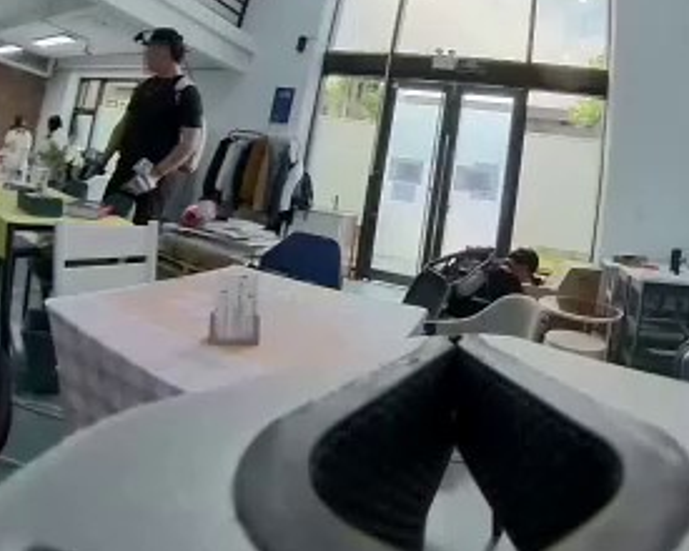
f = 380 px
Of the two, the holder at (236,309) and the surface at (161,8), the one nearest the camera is the holder at (236,309).
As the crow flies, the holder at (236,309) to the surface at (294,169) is 3.51 metres.
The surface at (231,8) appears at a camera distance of 4.26 metres.
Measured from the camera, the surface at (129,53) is 5.24 metres away.
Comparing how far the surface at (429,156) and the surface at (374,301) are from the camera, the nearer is the surface at (374,301).
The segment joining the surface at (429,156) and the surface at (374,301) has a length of 3.22 metres.
